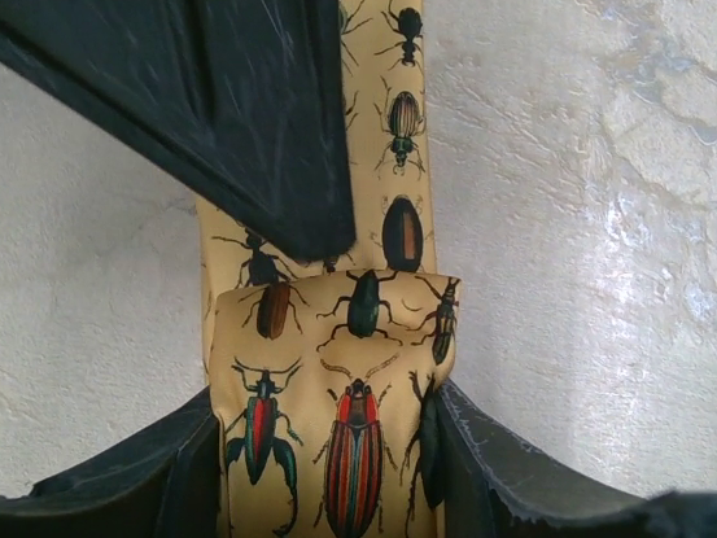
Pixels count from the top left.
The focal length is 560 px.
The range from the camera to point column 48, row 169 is 7 in.
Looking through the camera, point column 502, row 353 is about 6 in away.
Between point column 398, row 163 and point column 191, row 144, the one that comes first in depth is point column 191, row 144.
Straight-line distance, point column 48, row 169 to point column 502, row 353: 6 in.
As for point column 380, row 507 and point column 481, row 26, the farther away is point column 481, row 26.
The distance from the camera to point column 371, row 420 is 4 in.
